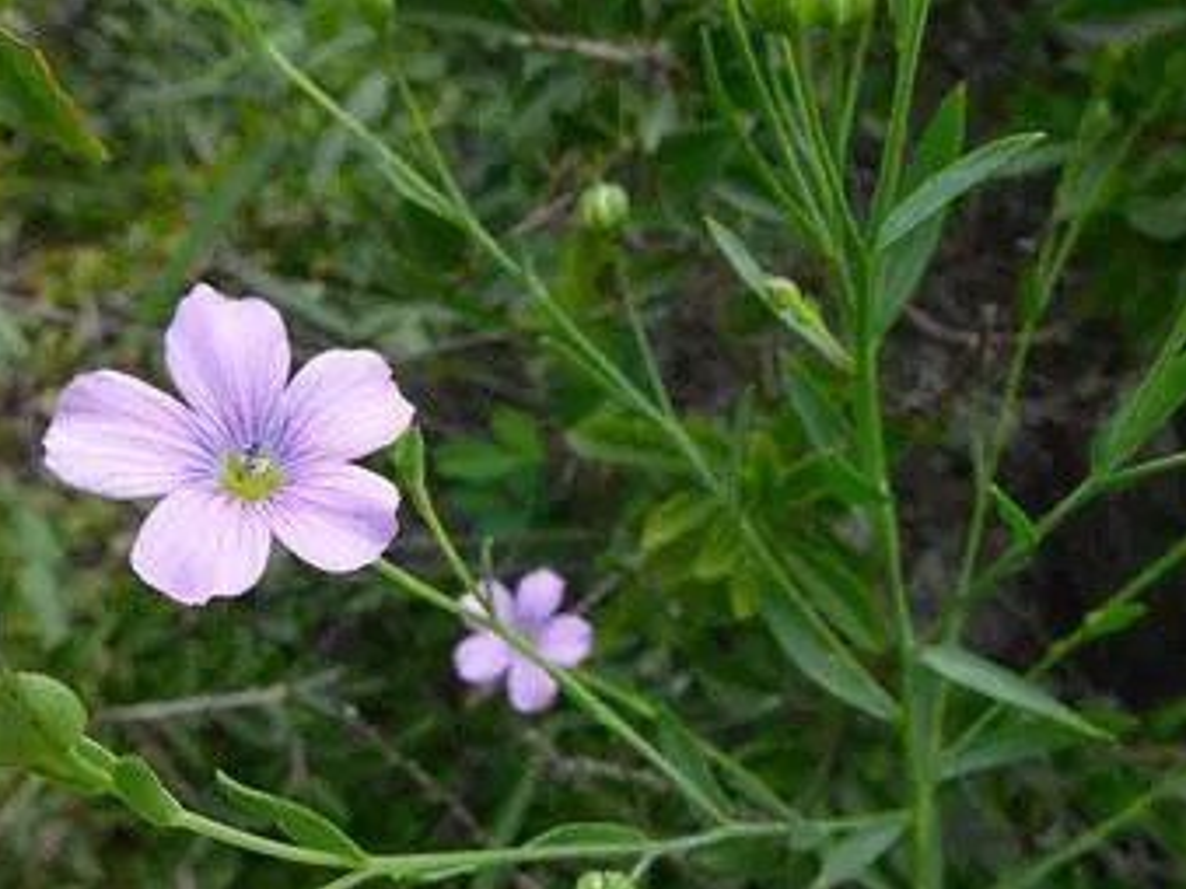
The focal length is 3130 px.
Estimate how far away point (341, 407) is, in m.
0.215
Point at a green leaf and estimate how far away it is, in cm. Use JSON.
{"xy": [925, 236], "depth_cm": 23.2}
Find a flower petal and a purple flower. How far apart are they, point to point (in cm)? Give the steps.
Flower petal: at (124, 439), depth ≈ 21.2 cm
Purple flower: at (236, 449), depth ≈ 22.0 cm
Gap in the image plane ≈ 0.6 cm
Depth gap = 22.0 - 21.2 = 0.8 cm
Total distance = √(gap in the image plane² + depth gap²) = √(0.6² + 0.8²) = 1.0 cm
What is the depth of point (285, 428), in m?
0.219
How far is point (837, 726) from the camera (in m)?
0.286
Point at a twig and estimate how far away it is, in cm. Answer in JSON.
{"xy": [215, 701], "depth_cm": 29.5}
